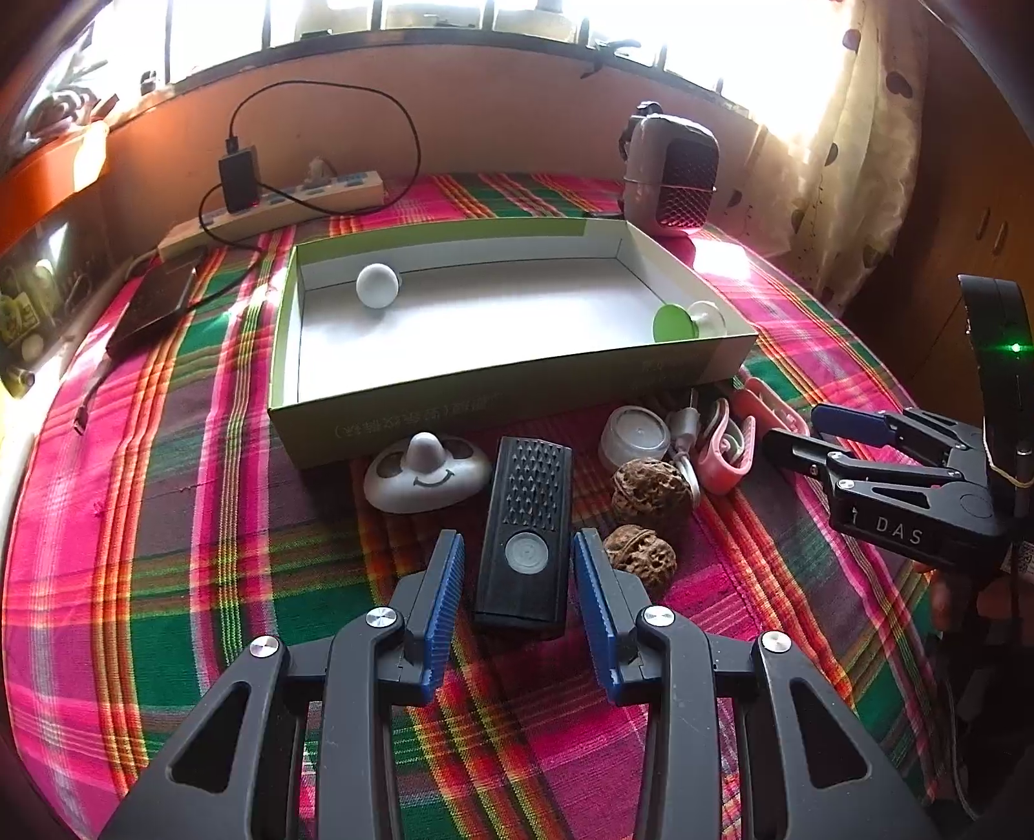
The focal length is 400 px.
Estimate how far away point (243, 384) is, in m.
0.17
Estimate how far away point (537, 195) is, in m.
0.40
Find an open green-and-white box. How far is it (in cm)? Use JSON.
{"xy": [413, 413], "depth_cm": 14.2}
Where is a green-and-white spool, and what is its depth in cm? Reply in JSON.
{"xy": [684, 320], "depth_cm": 19.1}
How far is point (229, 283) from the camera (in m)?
0.23
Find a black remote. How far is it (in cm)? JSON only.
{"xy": [527, 535], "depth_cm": 11.4}
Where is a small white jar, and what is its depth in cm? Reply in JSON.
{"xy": [633, 437], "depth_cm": 15.0}
